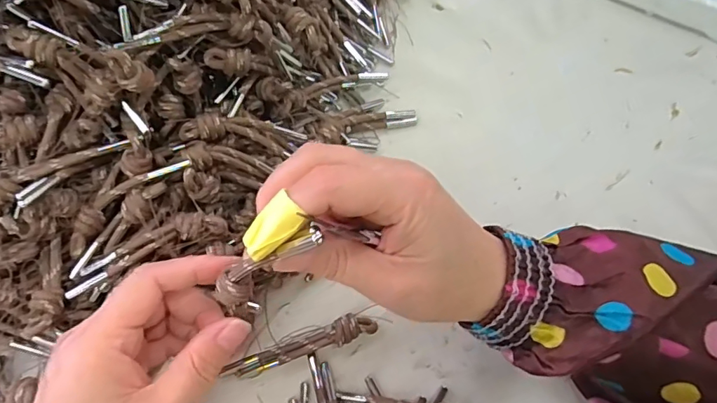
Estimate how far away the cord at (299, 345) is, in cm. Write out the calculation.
Endpoints: (222, 376), (371, 318)
Actual size ≈ 9.4 cm
Apparent size = √((371 - 222)² + (376 - 318)²) = 160 px
Focal length ≈ 500 px
Distance = focal length · actual size / apparent size = 500 · 9.4 / 160 = 29.4 cm
